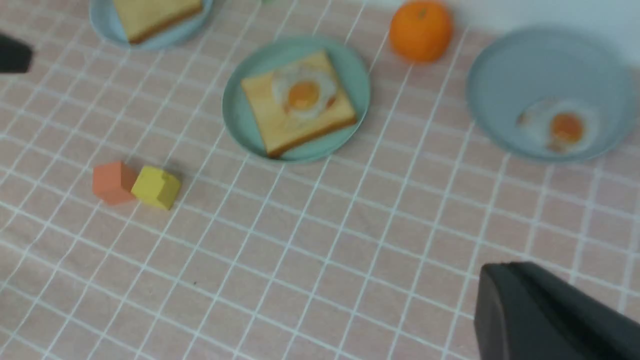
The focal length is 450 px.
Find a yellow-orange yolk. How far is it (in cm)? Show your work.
Position in the image: (303, 96)
Edge pixels: (288, 95), (319, 95)
Size in pixels = 319 - 288 = 31 px
Actual size ≈ 3.9 cm
Depth = focal length * actual size / size in pixels = 450 * 3.9 / 31 = 56.6 cm
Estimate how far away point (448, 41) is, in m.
0.55
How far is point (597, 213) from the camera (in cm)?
48.1
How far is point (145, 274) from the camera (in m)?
0.51
